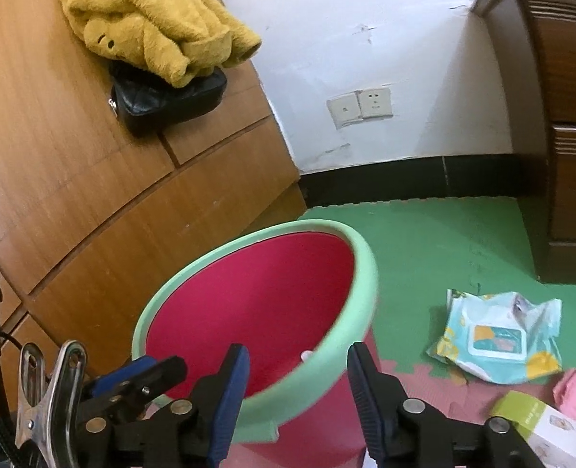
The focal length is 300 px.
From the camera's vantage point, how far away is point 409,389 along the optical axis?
0.352 m

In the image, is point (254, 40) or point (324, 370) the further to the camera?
point (254, 40)

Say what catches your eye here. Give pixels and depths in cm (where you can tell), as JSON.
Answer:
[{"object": "curved wooden cabinet", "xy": [108, 202], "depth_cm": 46.0}, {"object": "yellow garment", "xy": [146, 15]}, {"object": "bin", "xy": [252, 245], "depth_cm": 36.9}, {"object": "green-and-white box", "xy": [558, 442]}, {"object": "black bag", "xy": [166, 97], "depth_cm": 44.7}, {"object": "pink scrap", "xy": [575, 391]}]

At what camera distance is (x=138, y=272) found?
1.653 feet

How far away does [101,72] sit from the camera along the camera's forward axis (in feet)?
1.400

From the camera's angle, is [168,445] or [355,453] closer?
[168,445]

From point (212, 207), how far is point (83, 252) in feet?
1.031

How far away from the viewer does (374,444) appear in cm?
6.6

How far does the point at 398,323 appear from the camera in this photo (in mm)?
465

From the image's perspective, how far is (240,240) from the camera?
0.367 meters

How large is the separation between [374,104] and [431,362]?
65.0 cm

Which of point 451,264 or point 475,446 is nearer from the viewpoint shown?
point 475,446

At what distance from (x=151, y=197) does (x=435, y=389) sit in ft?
1.944

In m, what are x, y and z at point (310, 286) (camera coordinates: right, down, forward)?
(0.028, 0.067, 0.367)

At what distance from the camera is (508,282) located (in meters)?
0.426

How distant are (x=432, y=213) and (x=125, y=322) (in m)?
0.757

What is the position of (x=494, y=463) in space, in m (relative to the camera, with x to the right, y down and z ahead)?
(0.052, 0.055, 0.042)

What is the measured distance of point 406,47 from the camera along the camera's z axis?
58.9cm
